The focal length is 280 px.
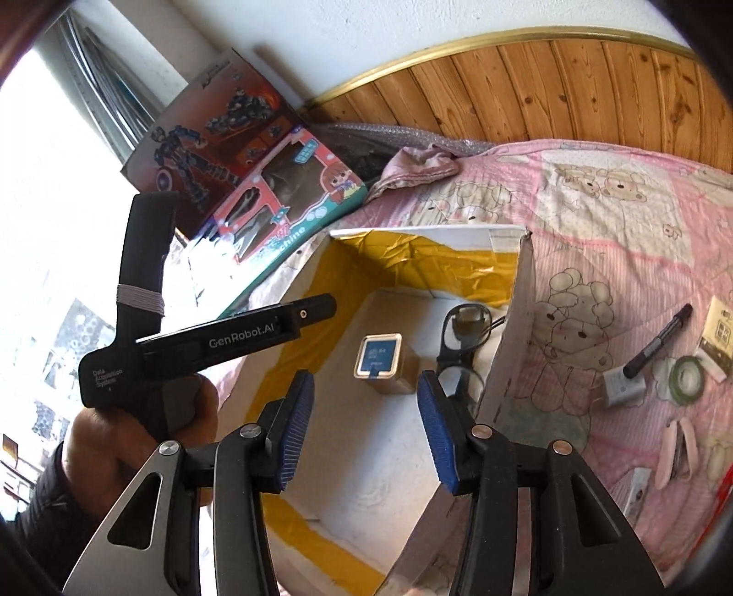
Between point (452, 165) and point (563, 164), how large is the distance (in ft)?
0.69

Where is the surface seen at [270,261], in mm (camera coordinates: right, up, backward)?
(-175, 81, -512)

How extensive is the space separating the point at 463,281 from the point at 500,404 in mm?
147

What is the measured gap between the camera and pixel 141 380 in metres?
0.10

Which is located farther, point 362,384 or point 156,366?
point 362,384

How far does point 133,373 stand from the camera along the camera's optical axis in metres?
0.10

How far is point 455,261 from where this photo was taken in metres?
0.26

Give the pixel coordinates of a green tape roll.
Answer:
(686,374)

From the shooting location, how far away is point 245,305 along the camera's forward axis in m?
0.53

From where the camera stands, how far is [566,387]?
0.20 m

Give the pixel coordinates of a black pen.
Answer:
(659, 342)

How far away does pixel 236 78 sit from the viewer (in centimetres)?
47.3

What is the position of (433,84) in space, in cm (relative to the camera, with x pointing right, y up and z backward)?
(13.3, 41.5, -40.2)

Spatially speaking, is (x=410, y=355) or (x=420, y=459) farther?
(x=410, y=355)

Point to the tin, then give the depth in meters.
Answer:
(382, 362), 0.269 meters

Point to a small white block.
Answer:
(623,390)

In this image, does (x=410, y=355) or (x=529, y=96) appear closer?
(x=410, y=355)

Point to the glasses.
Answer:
[462,328]

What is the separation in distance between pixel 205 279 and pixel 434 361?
0.55 meters

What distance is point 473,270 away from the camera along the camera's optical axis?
258mm

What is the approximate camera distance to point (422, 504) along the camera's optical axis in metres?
0.21

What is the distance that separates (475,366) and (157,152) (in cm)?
82.8

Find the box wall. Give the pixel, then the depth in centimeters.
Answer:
(524, 284), 17.2 centimeters
